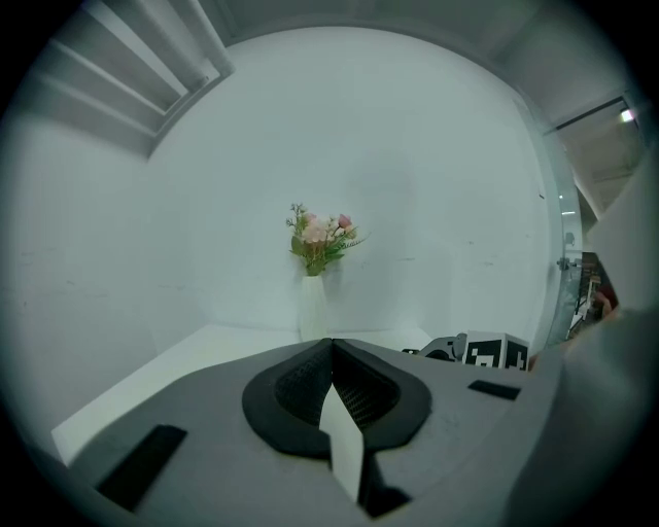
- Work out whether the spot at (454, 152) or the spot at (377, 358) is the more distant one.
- the spot at (454, 152)
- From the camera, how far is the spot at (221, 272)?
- approx. 19.2 inches
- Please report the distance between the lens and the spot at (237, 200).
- approx. 18.3 inches
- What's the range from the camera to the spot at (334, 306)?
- approx. 19.6 inches
